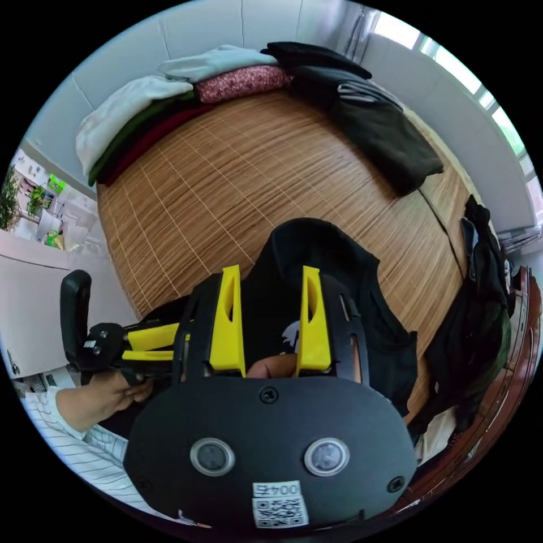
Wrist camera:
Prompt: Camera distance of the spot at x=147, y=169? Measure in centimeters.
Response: around 26.1 centimetres

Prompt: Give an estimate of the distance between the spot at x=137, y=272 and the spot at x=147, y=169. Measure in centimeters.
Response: around 25.9 centimetres

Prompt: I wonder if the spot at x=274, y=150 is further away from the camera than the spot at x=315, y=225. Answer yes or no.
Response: yes

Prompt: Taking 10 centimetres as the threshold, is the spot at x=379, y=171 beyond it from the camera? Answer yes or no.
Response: yes

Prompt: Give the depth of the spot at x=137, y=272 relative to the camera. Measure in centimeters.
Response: around 23.3 centimetres

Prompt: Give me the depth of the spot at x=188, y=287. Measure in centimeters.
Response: around 23.2 centimetres

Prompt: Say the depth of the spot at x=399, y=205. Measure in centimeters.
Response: around 26.2 centimetres

